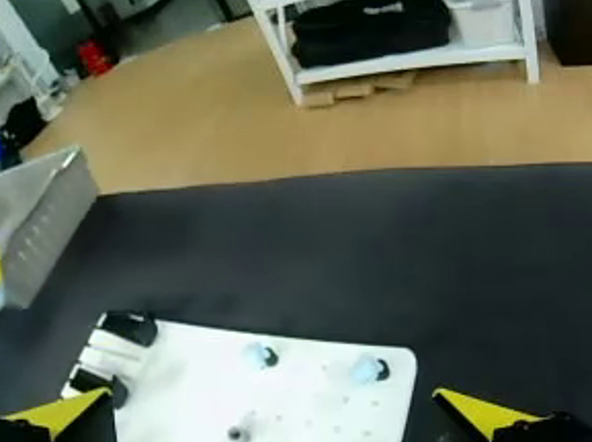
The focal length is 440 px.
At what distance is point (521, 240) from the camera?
0.29 meters

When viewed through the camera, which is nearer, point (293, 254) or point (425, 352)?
point (425, 352)

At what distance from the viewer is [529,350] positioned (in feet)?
0.78

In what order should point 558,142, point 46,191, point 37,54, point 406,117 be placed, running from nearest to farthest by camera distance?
1. point 46,191
2. point 558,142
3. point 406,117
4. point 37,54

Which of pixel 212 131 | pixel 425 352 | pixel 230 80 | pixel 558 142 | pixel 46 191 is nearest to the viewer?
pixel 425 352

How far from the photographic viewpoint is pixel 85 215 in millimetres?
568

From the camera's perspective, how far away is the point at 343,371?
0.897 feet

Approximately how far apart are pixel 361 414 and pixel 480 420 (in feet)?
0.60

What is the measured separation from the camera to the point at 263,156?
1.91 meters

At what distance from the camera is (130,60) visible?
165.53 inches

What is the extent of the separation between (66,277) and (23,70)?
472.6 cm

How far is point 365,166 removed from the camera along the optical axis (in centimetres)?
161.2

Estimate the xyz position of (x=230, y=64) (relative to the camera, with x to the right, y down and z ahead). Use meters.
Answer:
(-0.458, -1.115, 2.918)

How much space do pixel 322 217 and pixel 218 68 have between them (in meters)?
2.83

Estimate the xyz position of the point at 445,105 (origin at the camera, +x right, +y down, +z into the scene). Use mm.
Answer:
(625, -491, 1705)

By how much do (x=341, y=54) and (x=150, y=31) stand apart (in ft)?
9.30

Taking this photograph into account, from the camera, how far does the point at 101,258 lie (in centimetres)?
47.8

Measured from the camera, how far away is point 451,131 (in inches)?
62.04

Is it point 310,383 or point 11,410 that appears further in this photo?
point 11,410

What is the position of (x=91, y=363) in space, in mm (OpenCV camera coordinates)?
(-191, 131, 358)

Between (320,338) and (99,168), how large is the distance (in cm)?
260.2

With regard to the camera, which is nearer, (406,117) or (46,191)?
(46,191)

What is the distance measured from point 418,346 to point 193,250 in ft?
0.81
